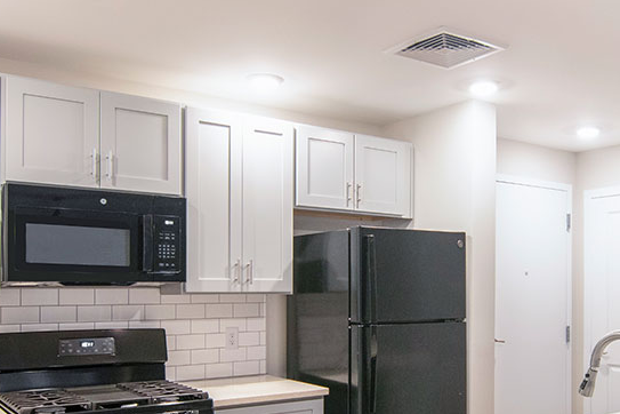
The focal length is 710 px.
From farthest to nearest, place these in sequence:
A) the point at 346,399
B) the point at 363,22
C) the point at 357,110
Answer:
the point at 357,110 > the point at 346,399 > the point at 363,22

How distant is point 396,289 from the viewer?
3.46 metres

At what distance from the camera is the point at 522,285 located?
4.63 m

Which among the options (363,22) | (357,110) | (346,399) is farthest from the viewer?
(357,110)

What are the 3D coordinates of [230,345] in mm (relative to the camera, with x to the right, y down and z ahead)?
(-418, 749, 3799)

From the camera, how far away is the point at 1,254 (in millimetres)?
3001

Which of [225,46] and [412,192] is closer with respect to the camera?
[225,46]

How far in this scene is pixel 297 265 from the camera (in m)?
3.84

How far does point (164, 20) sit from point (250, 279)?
52.0 inches

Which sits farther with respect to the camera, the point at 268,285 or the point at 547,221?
the point at 547,221

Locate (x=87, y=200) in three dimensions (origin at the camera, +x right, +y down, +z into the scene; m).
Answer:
(-0.93, -0.01, 3.16)

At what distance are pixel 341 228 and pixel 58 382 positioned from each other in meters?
1.76

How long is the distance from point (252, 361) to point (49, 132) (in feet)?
5.09

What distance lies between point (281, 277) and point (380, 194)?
0.77m

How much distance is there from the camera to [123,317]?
3.50 metres

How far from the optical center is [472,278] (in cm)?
373

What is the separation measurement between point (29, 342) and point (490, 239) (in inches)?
91.3

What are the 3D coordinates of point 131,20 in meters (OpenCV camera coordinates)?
(-0.65, -0.69, 2.86)

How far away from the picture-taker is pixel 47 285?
310 cm

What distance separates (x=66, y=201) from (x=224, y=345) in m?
1.14

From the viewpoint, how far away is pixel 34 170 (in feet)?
10.1

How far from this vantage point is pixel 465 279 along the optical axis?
12.2ft

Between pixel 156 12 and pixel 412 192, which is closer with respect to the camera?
pixel 156 12
